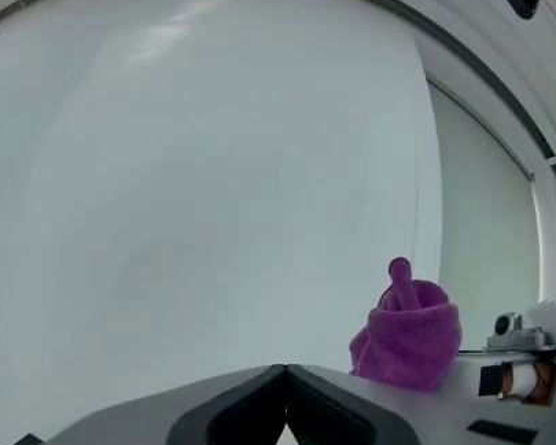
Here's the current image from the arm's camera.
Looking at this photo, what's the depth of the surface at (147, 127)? approximately 41.4 cm
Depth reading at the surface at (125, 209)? approximately 35.6 cm
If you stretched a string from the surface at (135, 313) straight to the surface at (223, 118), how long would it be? approximately 43.3 cm
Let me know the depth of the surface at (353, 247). approximately 41.4 cm
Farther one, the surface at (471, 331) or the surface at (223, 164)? the surface at (471, 331)
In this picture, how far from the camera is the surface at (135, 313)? approximately 30.6 cm
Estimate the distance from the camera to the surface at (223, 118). approximately 44.6 cm
